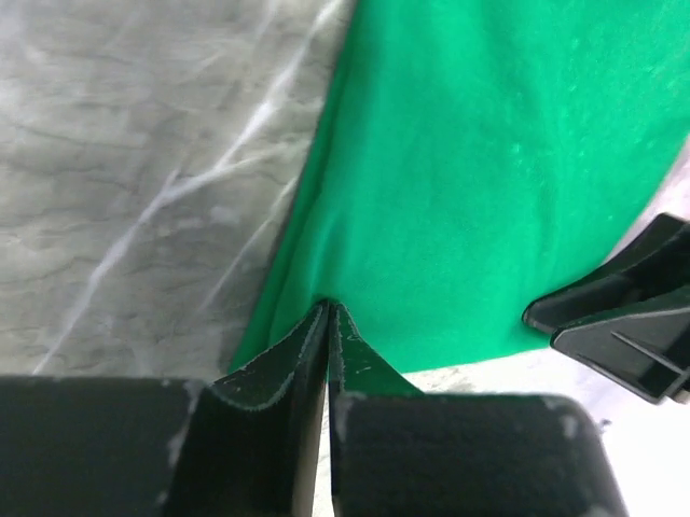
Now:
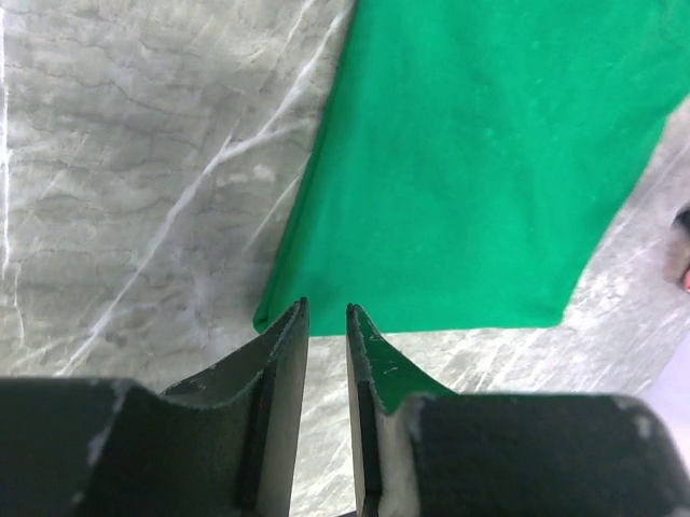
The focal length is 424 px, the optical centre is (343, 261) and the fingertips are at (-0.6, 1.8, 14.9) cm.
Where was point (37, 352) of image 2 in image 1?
out of view
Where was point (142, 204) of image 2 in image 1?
[50, 267]
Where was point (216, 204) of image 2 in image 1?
[159, 258]
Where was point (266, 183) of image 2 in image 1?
[228, 228]
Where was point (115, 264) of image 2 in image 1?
[15, 347]
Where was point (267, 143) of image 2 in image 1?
[229, 178]
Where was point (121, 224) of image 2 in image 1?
[19, 296]
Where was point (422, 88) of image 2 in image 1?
[444, 96]
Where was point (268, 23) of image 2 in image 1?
[229, 14]
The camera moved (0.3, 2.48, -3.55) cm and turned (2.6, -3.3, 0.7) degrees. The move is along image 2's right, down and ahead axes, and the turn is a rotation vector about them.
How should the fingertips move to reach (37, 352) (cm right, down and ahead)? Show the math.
In image 1: out of view, so can't triangulate
Depth ≈ 13.7 cm
Right of the camera ≈ -10.1 cm
Down from the camera ≈ 3.0 cm
Offset = (right, down, depth) − fingertips = (-10.1, 3.0, 13.7) − (-0.6, 1.8, 14.9) = (-9.5, 1.2, -1.2) cm
Between the fingers? no
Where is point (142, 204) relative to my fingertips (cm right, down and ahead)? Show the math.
In image 1: (50, 267)
Lens distortion: small
Without the rotation = (50, 267) rotated by (-2.6, 3.3, -0.7) degrees = (84, 289)
Parallax in y = 289 − 204 = 85 px
Pixels from centre = 289 − 261 = 28 px
Depth = (focal length × move down − pixels from centre × move ahead) ÷ parallax = (424 × 2.48 − 28 × (-3.55)) ÷ 85 = (1051.52 − (-99.4)) ÷ 85 = 1150.92 ÷ 85 = 13.5 cm
Right of the camera = (x − centre x) × depth ÷ focal length = (142 − 343) × 13.5 ÷ 424 = -6.4 cm
Down from the camera = (y − centre y) × depth ÷ focal length = (204 − 261) × 13.5 ÷ 424 = -1.8 cm
Offset = (right, down, depth) − fingertips = (-6.4, -1.8, 13.5) − (-0.6, 1.8, 14.9) = (-5.8, -3.6, -1.4) cm
Between the fingers? no
